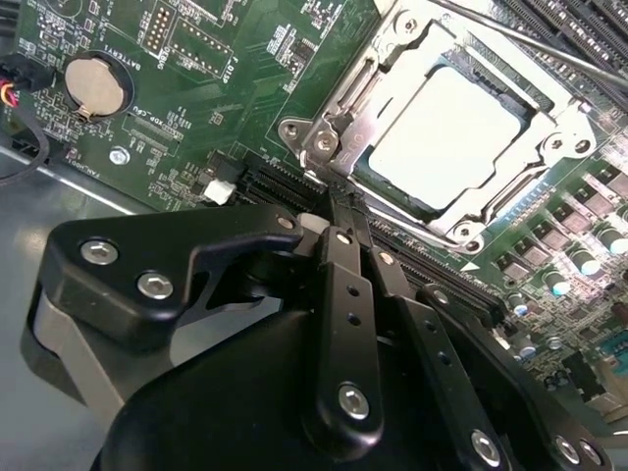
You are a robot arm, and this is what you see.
Is the cpu cover seen at (392, 88) nearer the camera than the spot at (118, 290) is? -> no
How far is the spot at (426, 44) from where the picture was taken, in cm? -> approx. 12.1 cm
How much farther from the viewer is the spot at (423, 276) than the spot at (161, 119), in cm? -> approx. 3.3 cm
What's the z-distance of the spot at (302, 306) from the camera, in cm? -> approx. 9.8 cm
If you measured straight from the cpu cover seen at (392, 88) to the spot at (485, 385) with a ruler, what would you get, in cm? -> approx. 9.3 cm
i need the depth for the spot at (485, 385)
Report lengths in cm. -> approx. 9.7 cm
How far into the scene is the spot at (257, 258), counting from the camera, in cm? -> approx. 10.5 cm
Please compute the straight-line distance between the spot at (426, 44) and the spot at (423, 276). Report lengths in cm. -> approx. 9.9 cm
